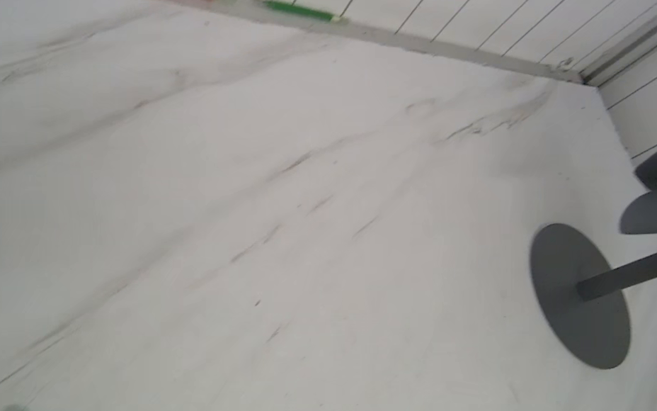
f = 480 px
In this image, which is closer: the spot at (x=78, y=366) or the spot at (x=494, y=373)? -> spot at (x=78, y=366)
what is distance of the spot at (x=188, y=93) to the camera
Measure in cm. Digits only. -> 32.5
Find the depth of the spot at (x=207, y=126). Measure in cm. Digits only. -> 32.3
